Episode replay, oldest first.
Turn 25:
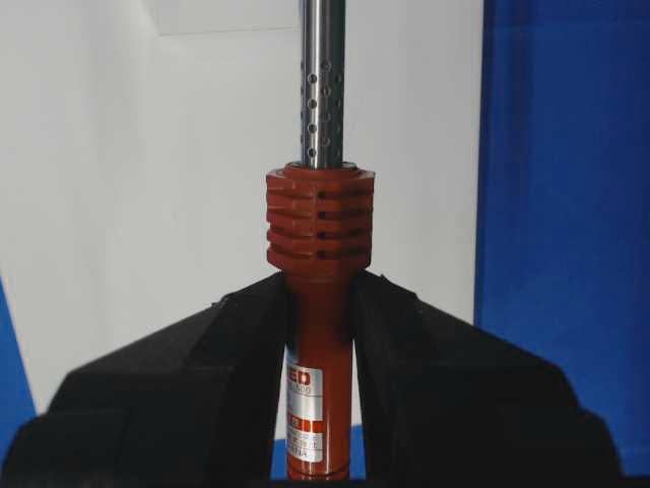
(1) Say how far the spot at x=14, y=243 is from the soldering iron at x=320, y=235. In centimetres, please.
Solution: Estimated: 20.7cm.
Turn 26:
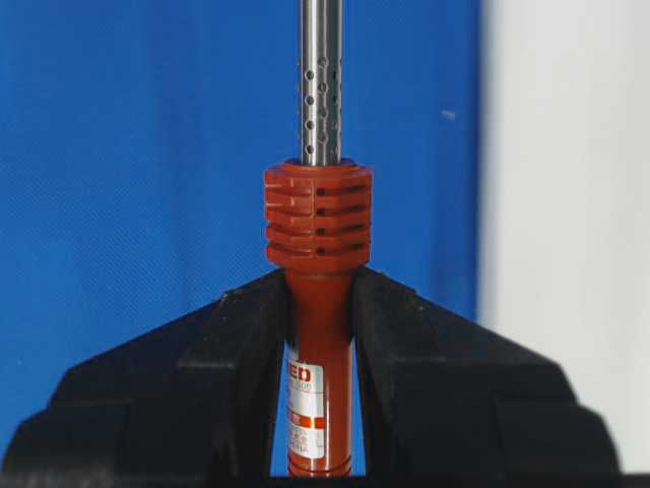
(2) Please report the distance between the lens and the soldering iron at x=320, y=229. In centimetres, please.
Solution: Depth: 14.8cm.
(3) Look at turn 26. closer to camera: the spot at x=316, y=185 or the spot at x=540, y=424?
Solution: It looks like the spot at x=540, y=424 is nearer.
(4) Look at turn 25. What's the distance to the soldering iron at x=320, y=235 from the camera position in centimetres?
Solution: 14.7cm from the camera.
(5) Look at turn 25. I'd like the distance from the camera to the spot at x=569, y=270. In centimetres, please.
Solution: Roughly 36.3cm.
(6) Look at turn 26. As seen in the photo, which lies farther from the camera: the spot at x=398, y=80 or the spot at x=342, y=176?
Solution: Looks like the spot at x=398, y=80.
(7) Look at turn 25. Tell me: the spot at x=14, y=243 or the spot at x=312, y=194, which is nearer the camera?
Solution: Pretty sure it's the spot at x=312, y=194.
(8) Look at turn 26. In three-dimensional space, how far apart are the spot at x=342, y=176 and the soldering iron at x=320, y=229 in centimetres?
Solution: About 1.3cm, straight-line.
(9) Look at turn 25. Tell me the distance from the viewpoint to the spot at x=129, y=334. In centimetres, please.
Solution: I'd say 32.9cm.
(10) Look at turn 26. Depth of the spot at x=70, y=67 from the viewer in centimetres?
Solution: It's about 23.1cm away.
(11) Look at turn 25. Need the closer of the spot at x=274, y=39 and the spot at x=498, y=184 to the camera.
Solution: Should be the spot at x=274, y=39.
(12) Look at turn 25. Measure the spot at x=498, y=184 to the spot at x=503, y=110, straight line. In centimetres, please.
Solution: Roughly 3.8cm in a straight line.
